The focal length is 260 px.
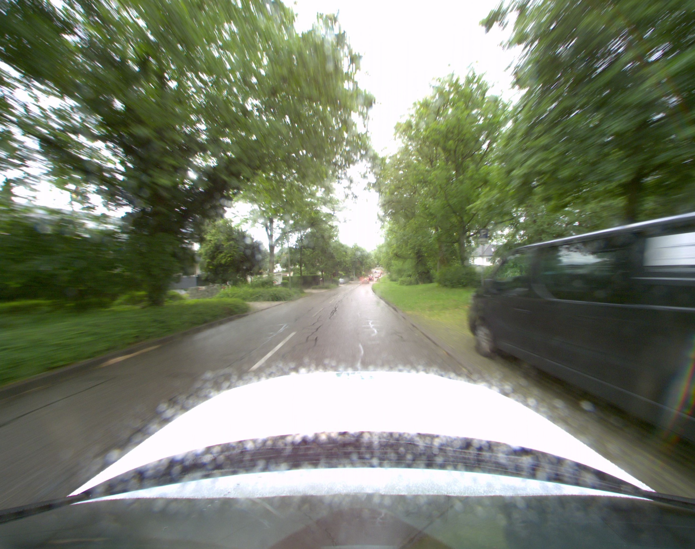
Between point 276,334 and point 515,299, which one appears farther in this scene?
point 276,334

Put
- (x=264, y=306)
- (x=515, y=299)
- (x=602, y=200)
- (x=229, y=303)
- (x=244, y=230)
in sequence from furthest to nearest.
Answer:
(x=244, y=230) > (x=264, y=306) > (x=229, y=303) > (x=602, y=200) > (x=515, y=299)

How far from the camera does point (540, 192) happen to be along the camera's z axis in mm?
6380

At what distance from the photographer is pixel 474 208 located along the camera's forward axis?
9.75 metres

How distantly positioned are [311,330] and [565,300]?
6012 millimetres

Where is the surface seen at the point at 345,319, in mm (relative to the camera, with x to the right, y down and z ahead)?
(-261, 1646, 9322)

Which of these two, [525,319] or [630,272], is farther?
[525,319]

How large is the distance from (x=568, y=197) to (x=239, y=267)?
28755 mm

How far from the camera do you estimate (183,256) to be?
37.7 ft

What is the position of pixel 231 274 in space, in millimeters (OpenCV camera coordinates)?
(-13264, 141, 28450)

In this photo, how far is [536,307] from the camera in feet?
10.7

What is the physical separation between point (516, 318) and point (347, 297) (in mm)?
17240

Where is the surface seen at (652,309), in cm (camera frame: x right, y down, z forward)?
(232, 28, 201)

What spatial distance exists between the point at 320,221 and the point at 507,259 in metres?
21.9

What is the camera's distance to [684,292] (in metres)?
1.80

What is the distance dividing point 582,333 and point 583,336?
0.08 meters

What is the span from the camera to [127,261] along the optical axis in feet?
27.3

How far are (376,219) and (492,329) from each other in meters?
18.8

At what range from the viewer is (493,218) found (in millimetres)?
9907

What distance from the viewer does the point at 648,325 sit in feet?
6.61

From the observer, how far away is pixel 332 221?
965 inches

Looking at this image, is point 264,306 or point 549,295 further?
point 264,306

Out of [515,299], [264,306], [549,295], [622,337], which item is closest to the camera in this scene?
[622,337]
